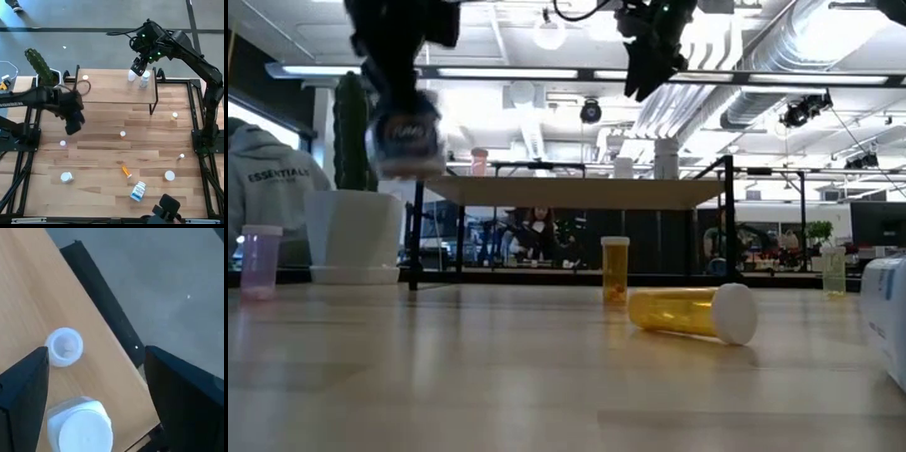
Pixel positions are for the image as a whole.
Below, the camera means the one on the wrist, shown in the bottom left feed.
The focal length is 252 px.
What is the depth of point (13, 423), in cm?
6.3
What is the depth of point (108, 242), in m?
1.45
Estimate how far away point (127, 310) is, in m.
1.37
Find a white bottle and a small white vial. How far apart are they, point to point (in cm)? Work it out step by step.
White bottle: at (80, 427), depth ≈ 17.6 cm
Small white vial: at (65, 345), depth ≈ 20.9 cm
Gap in the image plane ≈ 5.5 cm
Depth gap = 20.9 - 17.6 = 3.3 cm
Distance = √(gap in the image plane² + depth gap²) = √(5.5² + 3.3²) = 6.4 cm
